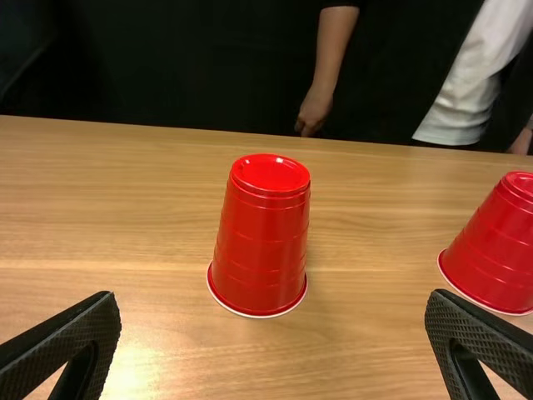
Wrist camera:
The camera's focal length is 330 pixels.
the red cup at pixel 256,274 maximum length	13.5 cm
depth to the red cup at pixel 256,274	25.6 cm
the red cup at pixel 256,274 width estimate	7.2 cm
